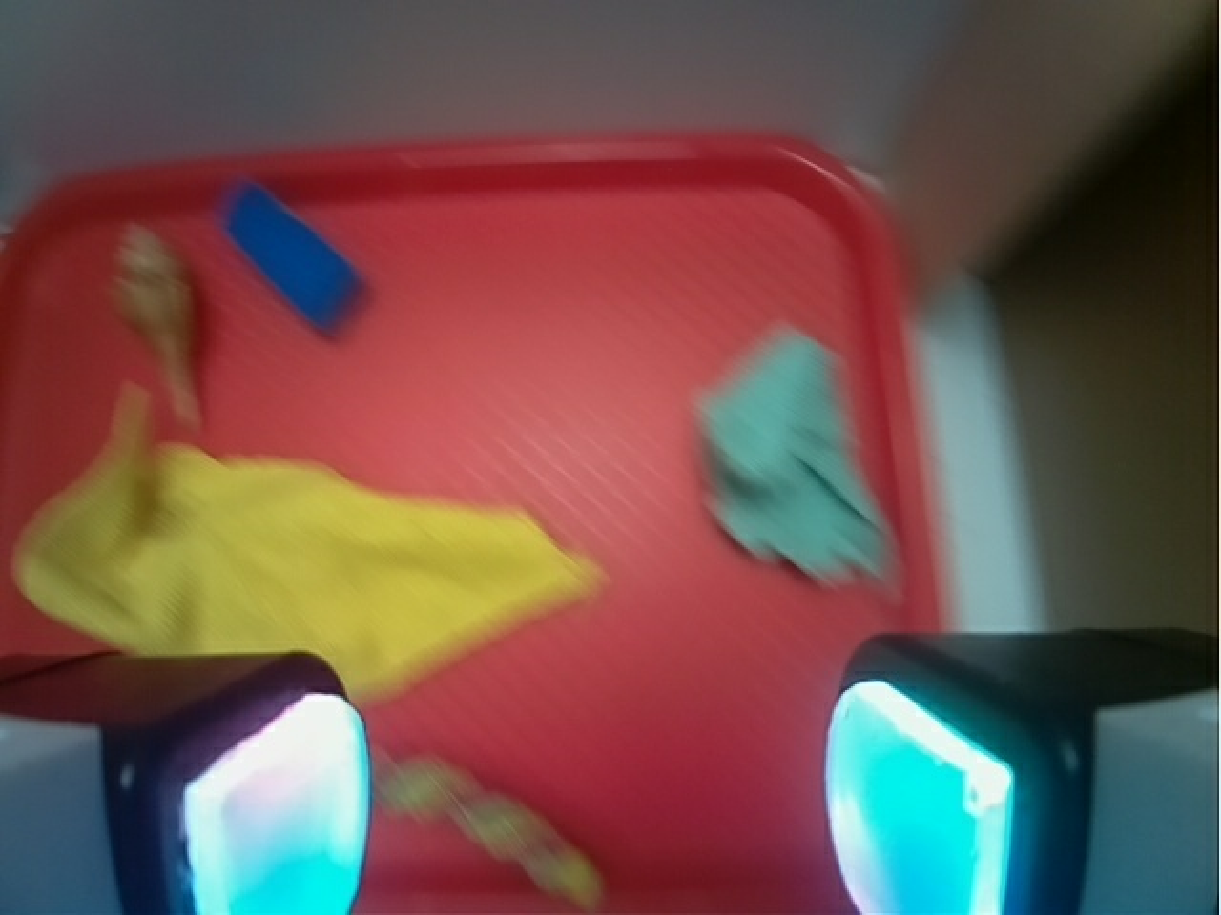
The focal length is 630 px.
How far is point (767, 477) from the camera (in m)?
0.220
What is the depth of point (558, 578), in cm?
24.0
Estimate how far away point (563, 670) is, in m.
0.237
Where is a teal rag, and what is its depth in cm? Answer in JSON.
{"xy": [790, 496], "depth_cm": 23.7}
